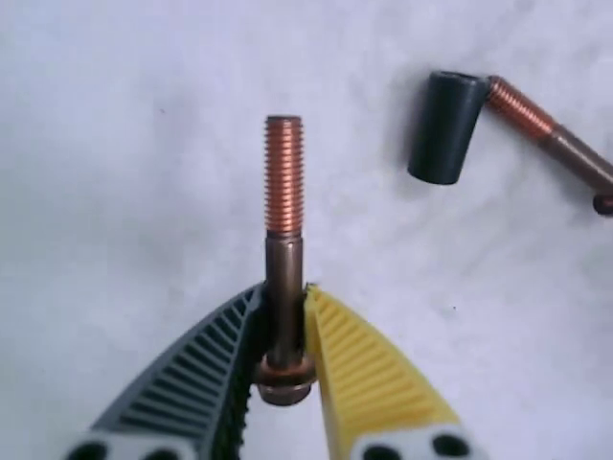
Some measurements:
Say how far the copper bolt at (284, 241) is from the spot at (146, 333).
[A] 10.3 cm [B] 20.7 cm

[A] 10.3 cm

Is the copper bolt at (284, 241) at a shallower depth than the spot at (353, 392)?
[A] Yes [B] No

[B] No

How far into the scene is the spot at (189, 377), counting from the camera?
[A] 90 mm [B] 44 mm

[A] 90 mm

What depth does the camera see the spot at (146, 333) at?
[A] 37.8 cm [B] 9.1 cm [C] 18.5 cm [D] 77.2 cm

[C] 18.5 cm

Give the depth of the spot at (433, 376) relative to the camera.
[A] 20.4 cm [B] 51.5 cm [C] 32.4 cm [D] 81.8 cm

[A] 20.4 cm

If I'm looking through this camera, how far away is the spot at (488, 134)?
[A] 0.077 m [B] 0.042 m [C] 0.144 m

[C] 0.144 m

